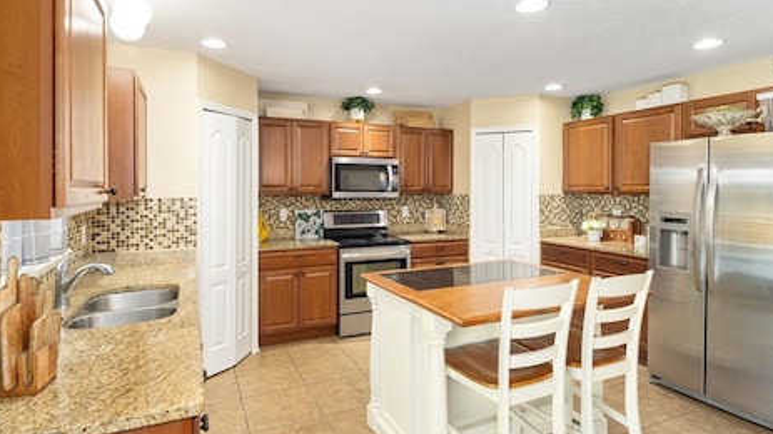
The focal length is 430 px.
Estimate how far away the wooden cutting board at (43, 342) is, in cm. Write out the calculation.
Opposite edges: (46, 292), (38, 392)
Actual span ≈ 28.0 cm
Apparent span = √((46 - 38)² + (392 - 292)²) = 100 px
Depth = focal length · actual span / apparent span = 430 · 28.0 / 100 = 120.4 cm
